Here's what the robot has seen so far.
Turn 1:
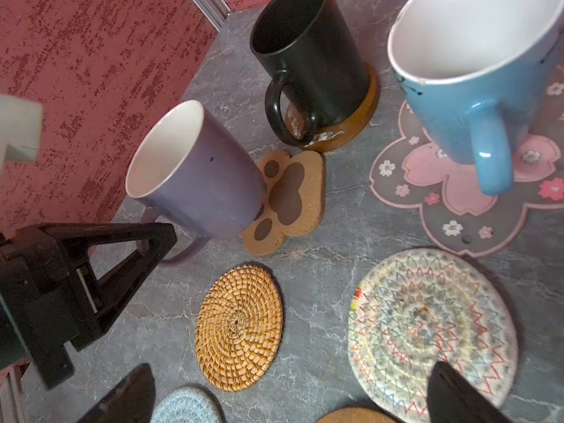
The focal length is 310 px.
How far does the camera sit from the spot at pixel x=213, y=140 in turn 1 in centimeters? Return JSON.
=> {"estimate_cm": 22.3}
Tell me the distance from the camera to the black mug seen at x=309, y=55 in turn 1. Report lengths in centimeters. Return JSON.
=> {"estimate_cm": 24.8}
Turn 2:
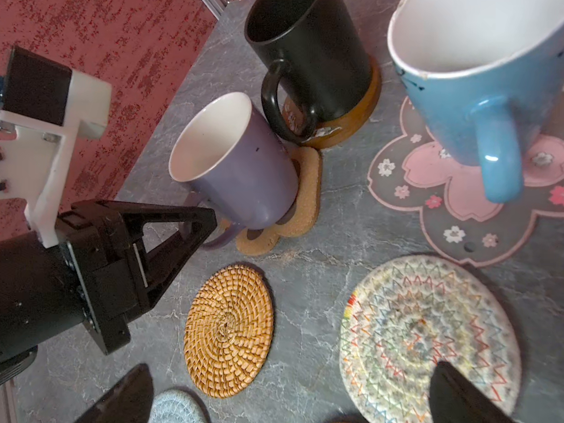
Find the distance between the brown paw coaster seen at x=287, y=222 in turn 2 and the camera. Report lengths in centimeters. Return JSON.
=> {"estimate_cm": 28.7}
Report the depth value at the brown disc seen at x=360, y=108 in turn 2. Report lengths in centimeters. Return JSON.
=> {"estimate_cm": 28.4}
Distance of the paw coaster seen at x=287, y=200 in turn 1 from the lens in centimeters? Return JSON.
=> {"estimate_cm": 31.7}
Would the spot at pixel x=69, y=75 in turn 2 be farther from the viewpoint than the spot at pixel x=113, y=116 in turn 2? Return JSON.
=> {"estimate": false}
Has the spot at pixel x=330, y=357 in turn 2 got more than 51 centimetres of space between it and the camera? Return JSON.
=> {"estimate": false}
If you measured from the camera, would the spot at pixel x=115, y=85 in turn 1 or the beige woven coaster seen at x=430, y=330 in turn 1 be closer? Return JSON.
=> {"estimate": "beige woven coaster seen at x=430, y=330 in turn 1"}
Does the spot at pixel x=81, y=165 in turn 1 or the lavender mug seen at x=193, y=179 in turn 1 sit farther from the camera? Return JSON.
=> {"estimate": "spot at pixel x=81, y=165 in turn 1"}
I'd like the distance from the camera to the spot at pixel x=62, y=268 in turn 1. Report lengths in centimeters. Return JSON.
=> {"estimate_cm": 16.3}
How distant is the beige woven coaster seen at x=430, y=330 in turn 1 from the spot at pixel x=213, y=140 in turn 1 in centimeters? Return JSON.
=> {"estimate_cm": 19.2}
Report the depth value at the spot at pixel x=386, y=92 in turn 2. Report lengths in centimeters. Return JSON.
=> {"estimate_cm": 28.9}
